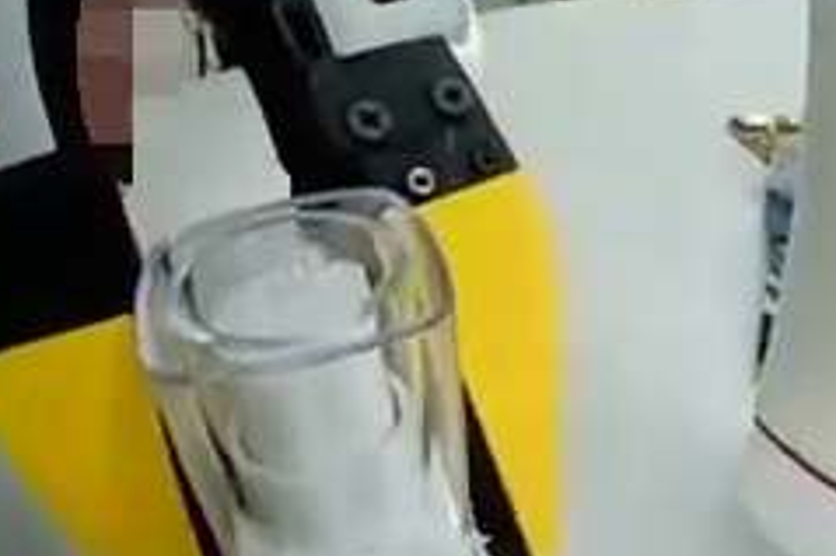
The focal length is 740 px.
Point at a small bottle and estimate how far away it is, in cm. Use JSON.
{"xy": [299, 323], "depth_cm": 6.8}
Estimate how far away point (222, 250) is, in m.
0.072
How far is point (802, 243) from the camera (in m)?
0.136
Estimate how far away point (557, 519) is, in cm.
8.9
